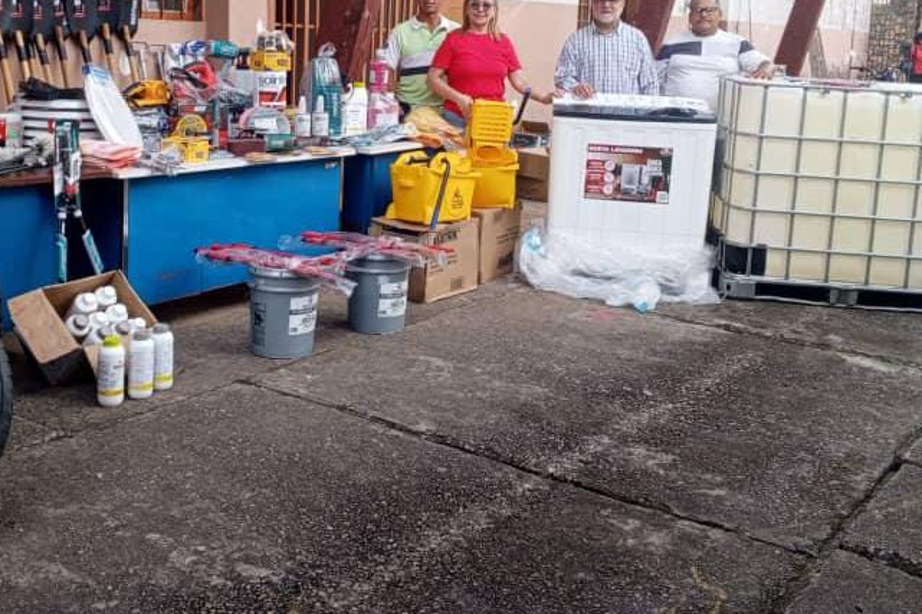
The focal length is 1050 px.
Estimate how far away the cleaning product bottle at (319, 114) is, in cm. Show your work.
Edge pixels: (320, 95), (320, 138)
Actual size ≈ 25.2 cm
Size in the image = 138 − 95 = 43 px
Depth = focal length × actual size ÷ size in the image = 1050 × 25.2 ÷ 43 = 615.3 cm
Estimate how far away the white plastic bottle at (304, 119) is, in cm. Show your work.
Edge pixels: (303, 95), (302, 138)
Actual size ≈ 24.9 cm
Size in the image = √((303 − 302)² + (138 − 95)²) = 43 px
Depth = focal length × actual size ÷ size in the image = 1050 × 24.9 ÷ 43 = 608.0 cm
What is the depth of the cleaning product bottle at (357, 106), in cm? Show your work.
Edge pixels: (356, 83), (354, 135)
Actual size ≈ 31.5 cm
Size in the image = √((356 − 354)² + (135 − 83)²) = 52 px
Depth = focal length × actual size ÷ size in the image = 1050 × 31.5 ÷ 52 = 636.1 cm
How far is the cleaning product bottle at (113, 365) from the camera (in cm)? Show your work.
Edge pixels: (111, 333), (111, 407)
Actual size ≈ 29.0 cm
Size in the image = 407 − 333 = 74 px
Depth = focal length × actual size ÷ size in the image = 1050 × 29.0 ÷ 74 = 411.5 cm
